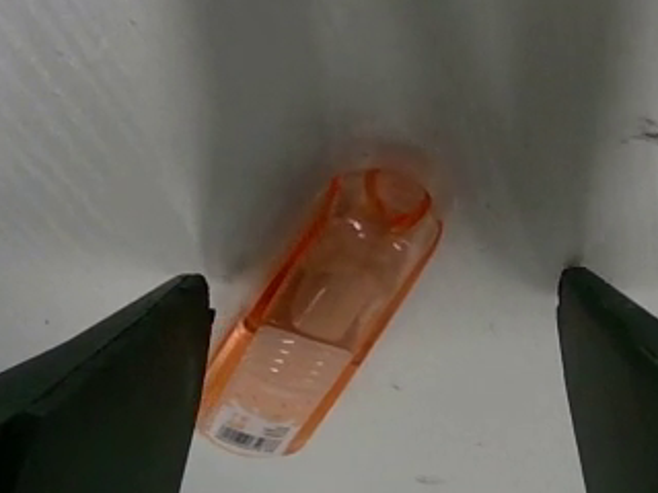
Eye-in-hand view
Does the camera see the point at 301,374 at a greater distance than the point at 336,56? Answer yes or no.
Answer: Yes
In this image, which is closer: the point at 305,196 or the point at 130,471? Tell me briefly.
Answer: The point at 130,471.
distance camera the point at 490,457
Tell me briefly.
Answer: Its depth is about 19.9 cm.
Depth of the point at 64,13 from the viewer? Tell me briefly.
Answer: Approximately 11.8 cm.
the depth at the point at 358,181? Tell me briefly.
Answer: It's roughly 13.2 cm from the lens.
